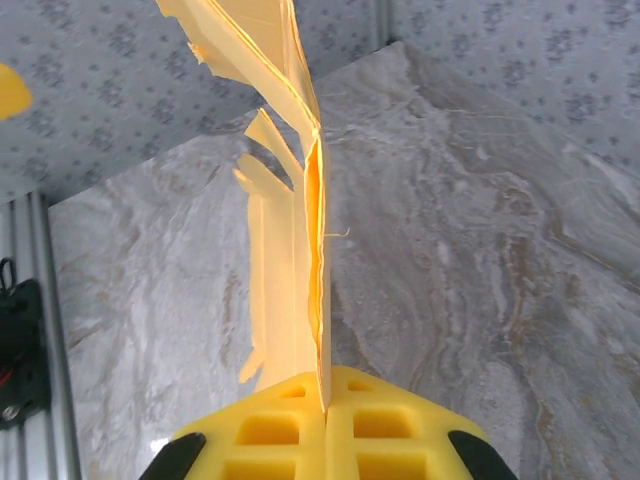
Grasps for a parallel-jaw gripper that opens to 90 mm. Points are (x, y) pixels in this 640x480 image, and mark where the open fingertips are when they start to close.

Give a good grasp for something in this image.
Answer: [[253, 146], [281, 132]]

